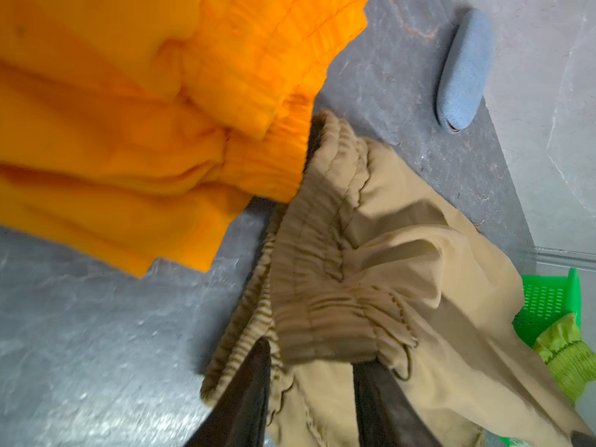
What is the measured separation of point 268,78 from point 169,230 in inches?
3.01

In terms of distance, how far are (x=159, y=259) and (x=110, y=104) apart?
0.070 meters

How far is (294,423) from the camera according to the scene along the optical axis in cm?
17.0

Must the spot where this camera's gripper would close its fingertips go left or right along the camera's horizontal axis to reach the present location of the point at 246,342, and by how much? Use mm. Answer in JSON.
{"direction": "left", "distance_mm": 34}

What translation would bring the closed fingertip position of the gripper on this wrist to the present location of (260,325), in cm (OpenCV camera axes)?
(-2.7, 0.7, 5.2)

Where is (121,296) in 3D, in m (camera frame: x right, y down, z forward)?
(-0.084, 0.032, 0.127)

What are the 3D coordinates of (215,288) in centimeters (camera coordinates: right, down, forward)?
(-4.8, 3.5, 15.2)

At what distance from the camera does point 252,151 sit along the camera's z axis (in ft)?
0.400

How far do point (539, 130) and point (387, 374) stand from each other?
0.559m

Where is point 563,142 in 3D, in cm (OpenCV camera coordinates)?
(47.1, -13.4, 40.9)

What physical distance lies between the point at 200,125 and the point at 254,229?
0.068 m

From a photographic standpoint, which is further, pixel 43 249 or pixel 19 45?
pixel 43 249

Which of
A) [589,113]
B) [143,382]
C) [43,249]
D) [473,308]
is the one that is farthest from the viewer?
[589,113]

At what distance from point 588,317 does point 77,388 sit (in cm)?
101.6

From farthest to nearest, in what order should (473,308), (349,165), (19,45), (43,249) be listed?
(473,308)
(349,165)
(43,249)
(19,45)

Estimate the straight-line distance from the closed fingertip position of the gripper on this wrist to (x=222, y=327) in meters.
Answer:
0.080

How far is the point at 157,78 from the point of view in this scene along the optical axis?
9.0cm

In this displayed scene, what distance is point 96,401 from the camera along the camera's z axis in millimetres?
125

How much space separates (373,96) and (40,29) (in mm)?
213

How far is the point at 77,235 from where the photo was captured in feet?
0.335

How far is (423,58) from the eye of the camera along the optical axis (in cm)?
26.7

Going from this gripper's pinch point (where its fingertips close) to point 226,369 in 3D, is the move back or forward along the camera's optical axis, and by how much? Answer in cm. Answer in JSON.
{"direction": "forward", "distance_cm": 5.0}

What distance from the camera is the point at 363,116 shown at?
8.49 inches

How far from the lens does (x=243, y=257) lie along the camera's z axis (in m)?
0.161

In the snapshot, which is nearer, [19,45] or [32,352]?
[19,45]

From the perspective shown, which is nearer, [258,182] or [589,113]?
[258,182]

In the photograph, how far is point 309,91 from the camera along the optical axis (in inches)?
6.09
